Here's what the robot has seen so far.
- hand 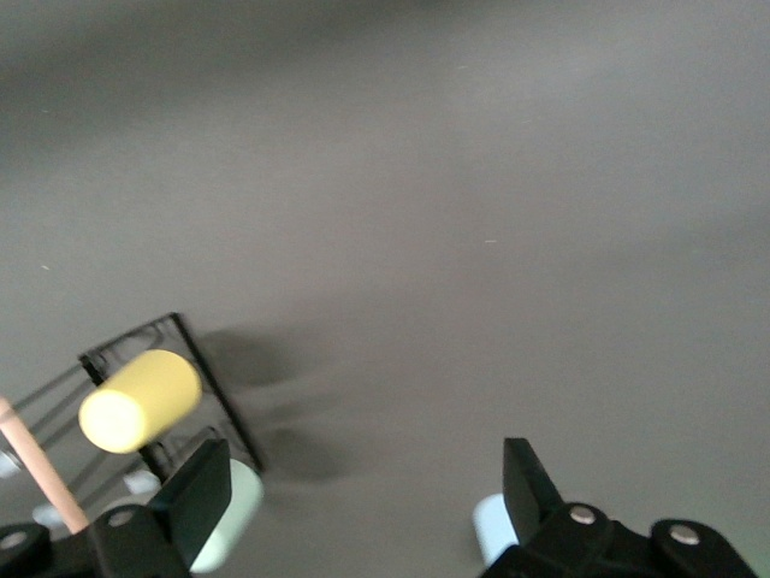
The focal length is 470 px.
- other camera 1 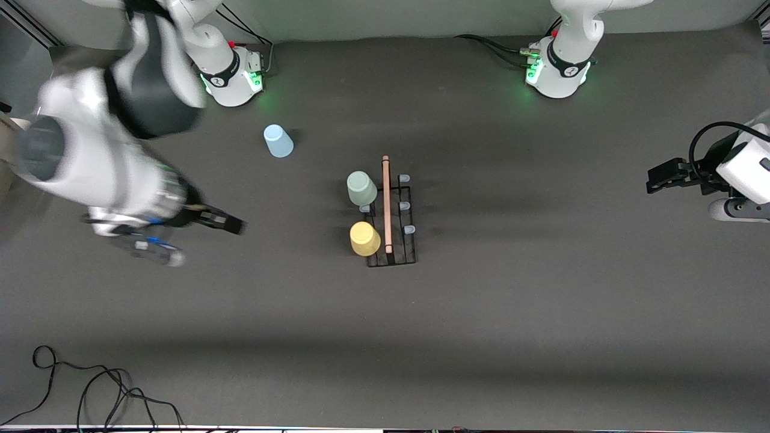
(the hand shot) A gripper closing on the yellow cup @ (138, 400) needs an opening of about 6.9 cm.
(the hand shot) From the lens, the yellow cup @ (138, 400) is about 40.4 cm away.
